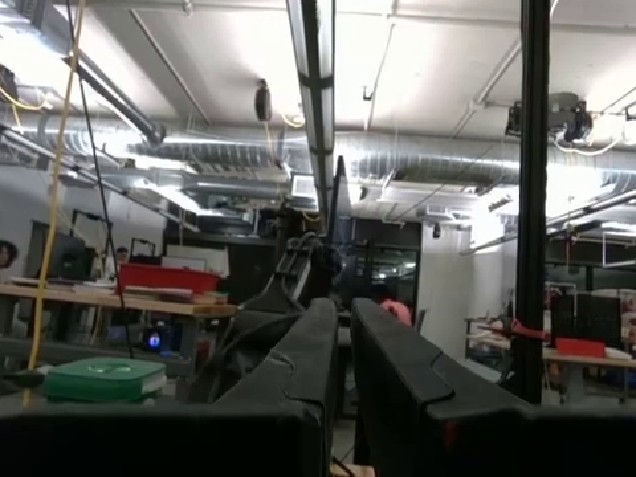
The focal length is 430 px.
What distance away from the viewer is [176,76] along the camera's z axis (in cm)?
378.5

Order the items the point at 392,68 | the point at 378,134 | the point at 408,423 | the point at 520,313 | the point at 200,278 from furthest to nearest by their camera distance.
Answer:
the point at 378,134, the point at 392,68, the point at 200,278, the point at 520,313, the point at 408,423

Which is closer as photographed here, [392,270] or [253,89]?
[253,89]

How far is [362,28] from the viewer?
301.4cm

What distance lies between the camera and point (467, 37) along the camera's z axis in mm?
3016

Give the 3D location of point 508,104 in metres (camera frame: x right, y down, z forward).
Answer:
(1.632, -1.155, 3.708)

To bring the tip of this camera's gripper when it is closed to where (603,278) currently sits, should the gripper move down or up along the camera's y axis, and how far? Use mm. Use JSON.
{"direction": "down", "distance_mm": 482}

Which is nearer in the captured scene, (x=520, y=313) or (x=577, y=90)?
(x=520, y=313)

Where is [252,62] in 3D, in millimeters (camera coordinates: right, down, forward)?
(-534, -1424, 3478)

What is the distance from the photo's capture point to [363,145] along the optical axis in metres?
4.364

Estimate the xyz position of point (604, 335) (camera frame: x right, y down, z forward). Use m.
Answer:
(2.180, 0.741, 3.263)

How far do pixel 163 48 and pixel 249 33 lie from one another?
79.7 centimetres

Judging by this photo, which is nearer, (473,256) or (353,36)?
(353,36)

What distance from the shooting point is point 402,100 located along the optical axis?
12.519ft

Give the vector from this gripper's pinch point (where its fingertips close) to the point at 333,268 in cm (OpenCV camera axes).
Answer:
(1.6, 2.8, 57.8)

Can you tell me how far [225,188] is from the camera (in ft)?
17.403

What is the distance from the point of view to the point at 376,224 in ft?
17.883

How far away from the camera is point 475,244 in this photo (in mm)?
5255

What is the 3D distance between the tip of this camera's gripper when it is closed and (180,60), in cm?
394.6

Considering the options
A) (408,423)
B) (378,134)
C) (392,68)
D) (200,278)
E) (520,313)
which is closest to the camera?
(408,423)

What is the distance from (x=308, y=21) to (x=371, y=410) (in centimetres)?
209.8

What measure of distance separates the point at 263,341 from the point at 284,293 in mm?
92

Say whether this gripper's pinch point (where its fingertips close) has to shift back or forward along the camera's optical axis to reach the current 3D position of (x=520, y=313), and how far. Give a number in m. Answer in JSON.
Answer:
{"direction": "forward", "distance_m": 0.621}

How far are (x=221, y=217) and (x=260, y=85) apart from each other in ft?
7.408

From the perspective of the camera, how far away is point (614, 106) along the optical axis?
3560 mm

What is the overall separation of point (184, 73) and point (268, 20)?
109.6 cm

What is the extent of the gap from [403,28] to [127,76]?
248.5 centimetres
